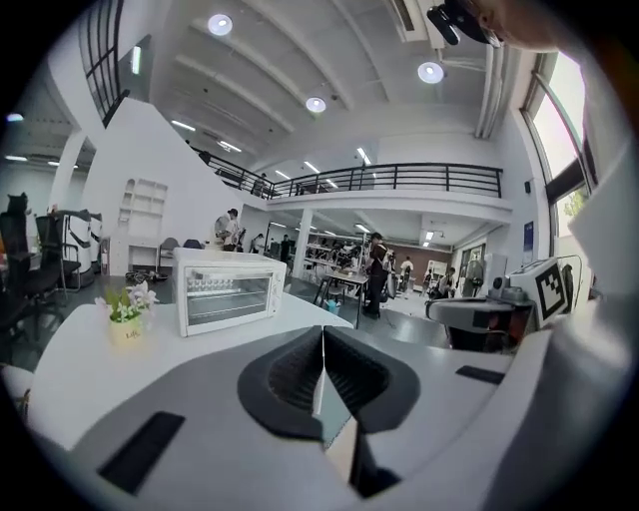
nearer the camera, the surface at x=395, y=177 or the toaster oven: The toaster oven.
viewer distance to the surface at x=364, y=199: 3.6 meters.
